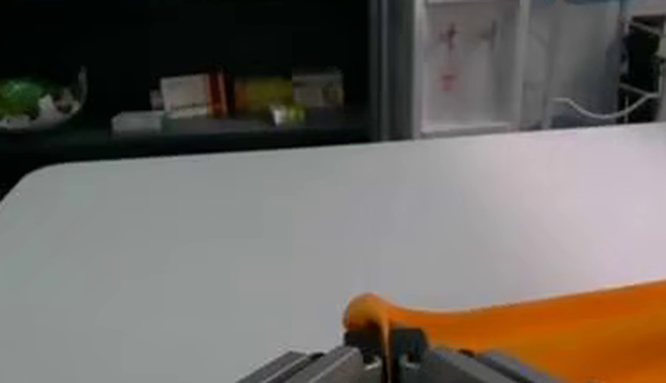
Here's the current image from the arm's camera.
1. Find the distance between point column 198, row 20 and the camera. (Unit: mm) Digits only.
1679
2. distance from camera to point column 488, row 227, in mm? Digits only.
408
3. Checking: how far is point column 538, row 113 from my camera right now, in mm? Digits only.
1830
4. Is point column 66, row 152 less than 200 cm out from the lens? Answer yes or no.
Yes.
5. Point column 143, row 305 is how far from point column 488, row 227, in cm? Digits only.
23.3
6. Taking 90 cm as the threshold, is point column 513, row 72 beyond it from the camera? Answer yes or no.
Yes.
